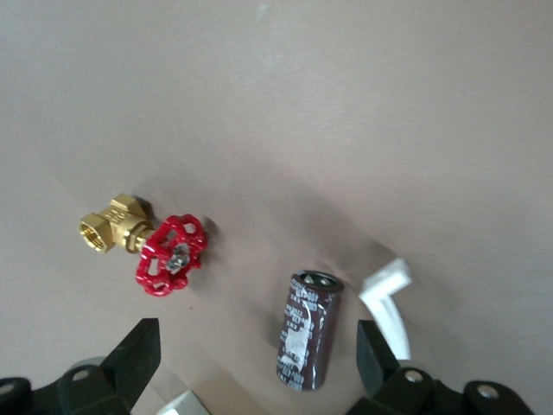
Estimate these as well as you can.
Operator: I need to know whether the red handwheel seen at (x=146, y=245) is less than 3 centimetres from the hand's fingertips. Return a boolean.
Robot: false
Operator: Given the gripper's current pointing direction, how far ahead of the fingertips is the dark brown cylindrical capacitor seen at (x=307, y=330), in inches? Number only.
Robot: 0.7
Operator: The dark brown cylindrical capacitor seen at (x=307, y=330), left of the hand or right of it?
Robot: right
